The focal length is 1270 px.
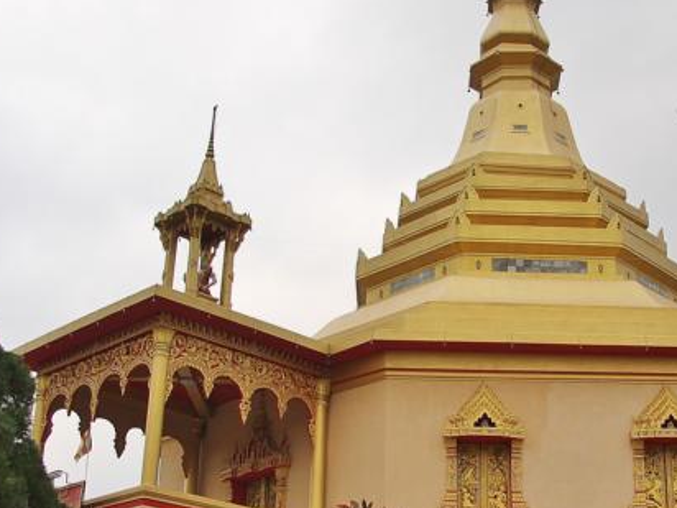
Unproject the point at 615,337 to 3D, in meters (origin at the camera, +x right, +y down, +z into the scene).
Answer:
(4.04, 1.22, 18.23)

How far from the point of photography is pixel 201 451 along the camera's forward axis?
21071 mm

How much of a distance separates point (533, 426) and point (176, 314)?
524 cm

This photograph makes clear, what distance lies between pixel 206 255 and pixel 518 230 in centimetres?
529

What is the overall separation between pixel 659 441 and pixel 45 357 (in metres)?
9.12

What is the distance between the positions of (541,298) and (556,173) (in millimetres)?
3833

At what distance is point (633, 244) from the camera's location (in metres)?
22.3

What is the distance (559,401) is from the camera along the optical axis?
18.1 m

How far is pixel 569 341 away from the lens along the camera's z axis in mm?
18146

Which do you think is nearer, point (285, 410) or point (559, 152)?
point (285, 410)

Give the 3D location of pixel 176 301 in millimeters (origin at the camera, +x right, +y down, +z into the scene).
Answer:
(-2136, 642, 17200)

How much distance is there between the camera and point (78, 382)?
1862cm

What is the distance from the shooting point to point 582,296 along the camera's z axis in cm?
1990

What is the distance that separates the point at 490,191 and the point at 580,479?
6489 mm

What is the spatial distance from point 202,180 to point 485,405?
658 cm

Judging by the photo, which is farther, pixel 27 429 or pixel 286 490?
pixel 286 490

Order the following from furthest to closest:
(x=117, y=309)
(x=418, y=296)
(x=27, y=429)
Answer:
1. (x=418, y=296)
2. (x=117, y=309)
3. (x=27, y=429)

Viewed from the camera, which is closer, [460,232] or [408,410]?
[408,410]

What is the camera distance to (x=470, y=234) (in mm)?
21503

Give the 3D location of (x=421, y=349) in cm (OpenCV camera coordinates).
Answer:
(120, 138, 1832)

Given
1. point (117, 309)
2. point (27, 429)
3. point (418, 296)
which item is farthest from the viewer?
point (418, 296)

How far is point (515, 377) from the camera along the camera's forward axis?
18244mm

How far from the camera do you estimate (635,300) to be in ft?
65.2
